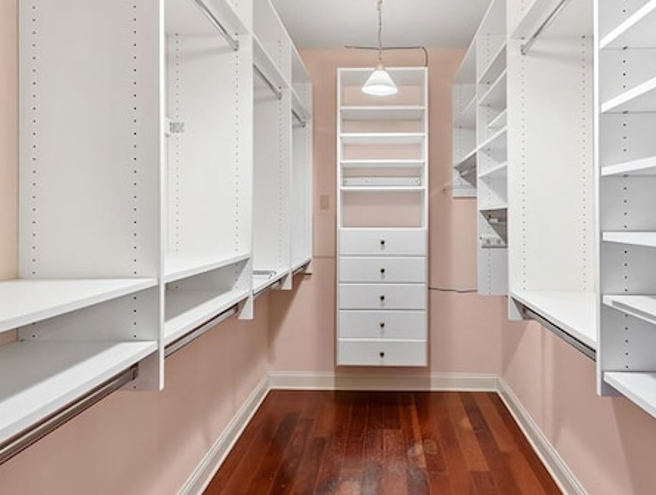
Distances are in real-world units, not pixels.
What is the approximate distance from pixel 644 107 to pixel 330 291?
9.14 feet

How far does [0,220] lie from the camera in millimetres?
1205

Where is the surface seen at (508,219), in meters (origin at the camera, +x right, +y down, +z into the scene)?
(0.78, -0.12, 2.01)

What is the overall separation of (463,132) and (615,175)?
8.12 feet

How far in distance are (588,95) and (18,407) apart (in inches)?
83.9

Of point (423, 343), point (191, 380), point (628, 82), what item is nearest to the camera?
point (628, 82)

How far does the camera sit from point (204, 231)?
6.58ft

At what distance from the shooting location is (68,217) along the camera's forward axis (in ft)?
4.06

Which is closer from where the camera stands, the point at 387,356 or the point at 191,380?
the point at 191,380

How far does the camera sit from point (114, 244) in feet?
4.03

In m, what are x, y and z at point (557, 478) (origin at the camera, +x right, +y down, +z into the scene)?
(1.10, 1.10, 2.25)

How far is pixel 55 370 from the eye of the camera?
1.03 m

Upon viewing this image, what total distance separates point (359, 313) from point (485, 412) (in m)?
1.04

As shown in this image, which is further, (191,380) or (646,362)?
(191,380)

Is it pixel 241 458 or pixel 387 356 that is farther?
pixel 387 356

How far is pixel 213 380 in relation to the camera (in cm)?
254

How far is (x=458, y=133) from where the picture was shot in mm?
3490

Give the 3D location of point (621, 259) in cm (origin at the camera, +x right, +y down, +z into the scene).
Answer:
(74, 3, 115)

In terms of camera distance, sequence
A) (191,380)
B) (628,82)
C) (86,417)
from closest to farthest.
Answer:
(628,82)
(86,417)
(191,380)

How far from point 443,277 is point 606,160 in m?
2.48

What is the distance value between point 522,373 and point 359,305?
1115 mm

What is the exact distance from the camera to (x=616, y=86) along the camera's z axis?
1.13 metres

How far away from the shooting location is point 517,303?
6.64 feet
